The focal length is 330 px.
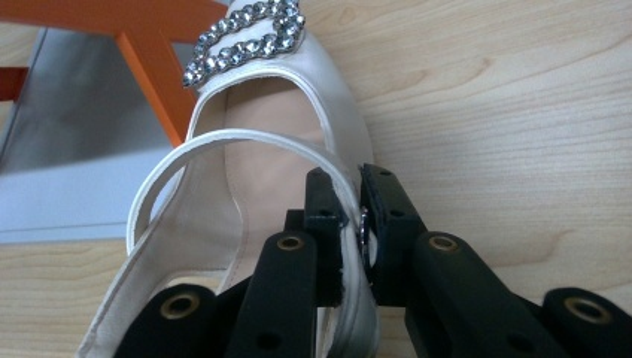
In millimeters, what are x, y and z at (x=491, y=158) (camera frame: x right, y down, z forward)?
(89, -10, 163)

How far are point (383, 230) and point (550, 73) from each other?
0.153 meters

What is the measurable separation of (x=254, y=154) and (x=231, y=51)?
0.175 feet

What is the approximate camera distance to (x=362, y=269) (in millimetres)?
83

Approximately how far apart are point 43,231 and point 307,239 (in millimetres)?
267

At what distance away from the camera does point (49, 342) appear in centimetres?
22.3

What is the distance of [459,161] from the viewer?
168 millimetres

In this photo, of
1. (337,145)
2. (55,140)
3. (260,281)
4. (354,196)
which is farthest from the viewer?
(55,140)

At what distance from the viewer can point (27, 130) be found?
297mm

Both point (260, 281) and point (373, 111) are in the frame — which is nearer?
point (260, 281)

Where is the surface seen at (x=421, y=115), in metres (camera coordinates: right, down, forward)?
(0.060, -0.036, 0.183)

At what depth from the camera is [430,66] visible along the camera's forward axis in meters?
0.190

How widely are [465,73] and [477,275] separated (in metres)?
0.151

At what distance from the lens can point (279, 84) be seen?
0.182 meters

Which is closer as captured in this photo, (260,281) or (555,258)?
(260,281)

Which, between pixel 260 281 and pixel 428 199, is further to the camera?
pixel 428 199

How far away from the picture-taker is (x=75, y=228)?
0.768ft

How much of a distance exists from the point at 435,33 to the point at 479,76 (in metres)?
0.040

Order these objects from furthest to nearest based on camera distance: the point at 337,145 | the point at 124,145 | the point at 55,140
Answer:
the point at 55,140 → the point at 124,145 → the point at 337,145

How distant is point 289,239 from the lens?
0.246 ft

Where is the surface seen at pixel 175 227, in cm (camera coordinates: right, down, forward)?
(-6.2, 2.2, 14.3)

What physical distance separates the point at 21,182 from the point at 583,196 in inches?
15.64

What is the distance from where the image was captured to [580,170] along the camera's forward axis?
0.148 meters
